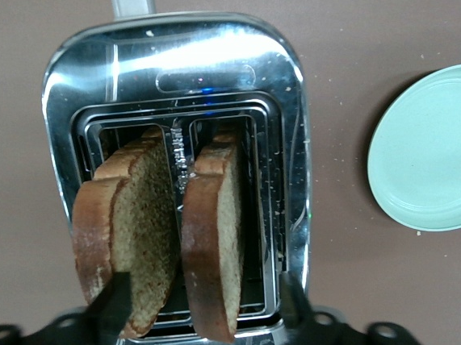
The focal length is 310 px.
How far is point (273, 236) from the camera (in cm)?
20.0
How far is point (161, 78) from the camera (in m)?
0.165
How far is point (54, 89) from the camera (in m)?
0.167
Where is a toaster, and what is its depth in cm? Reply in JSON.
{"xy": [184, 72], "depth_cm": 16.5}
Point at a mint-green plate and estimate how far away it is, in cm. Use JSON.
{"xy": [425, 156], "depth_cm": 37.6}
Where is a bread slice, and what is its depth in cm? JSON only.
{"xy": [124, 231], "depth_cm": 16.3}
